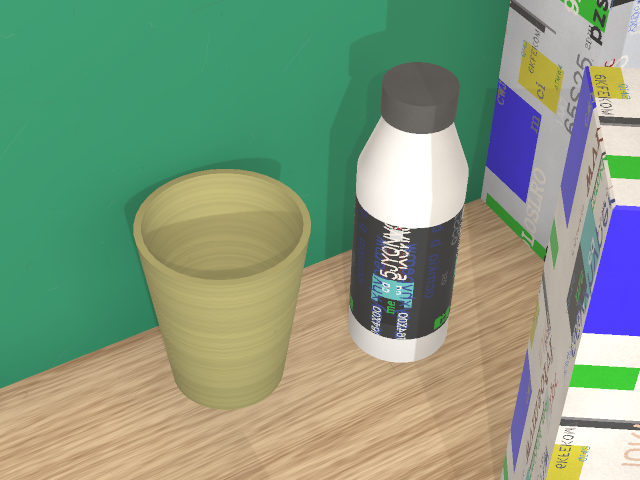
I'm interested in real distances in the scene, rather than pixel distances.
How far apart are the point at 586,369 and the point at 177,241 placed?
8.45 inches

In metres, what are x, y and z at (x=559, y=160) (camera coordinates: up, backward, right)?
(0.036, -0.543, 0.110)

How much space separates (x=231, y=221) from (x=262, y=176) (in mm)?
27

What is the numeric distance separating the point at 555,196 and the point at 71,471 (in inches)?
9.88

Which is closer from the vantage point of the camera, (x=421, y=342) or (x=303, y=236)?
(x=303, y=236)

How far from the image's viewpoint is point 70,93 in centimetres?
44.1

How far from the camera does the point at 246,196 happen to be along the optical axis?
1.636 ft

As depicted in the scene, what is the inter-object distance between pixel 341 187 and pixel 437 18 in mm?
90

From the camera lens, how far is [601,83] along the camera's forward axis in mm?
341

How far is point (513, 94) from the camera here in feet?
1.83

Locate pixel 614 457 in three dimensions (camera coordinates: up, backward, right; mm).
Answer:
(-67, -366, 91)

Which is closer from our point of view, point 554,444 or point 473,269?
point 554,444

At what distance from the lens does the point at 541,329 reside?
40.0 centimetres

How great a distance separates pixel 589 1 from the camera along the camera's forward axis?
19.24 inches

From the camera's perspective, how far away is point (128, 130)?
46.6 centimetres

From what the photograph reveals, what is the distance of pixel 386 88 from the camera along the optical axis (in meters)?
0.46

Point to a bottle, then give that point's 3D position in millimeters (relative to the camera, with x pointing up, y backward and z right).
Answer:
(408, 217), at (9, -473, 35)

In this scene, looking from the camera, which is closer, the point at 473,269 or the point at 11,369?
the point at 11,369
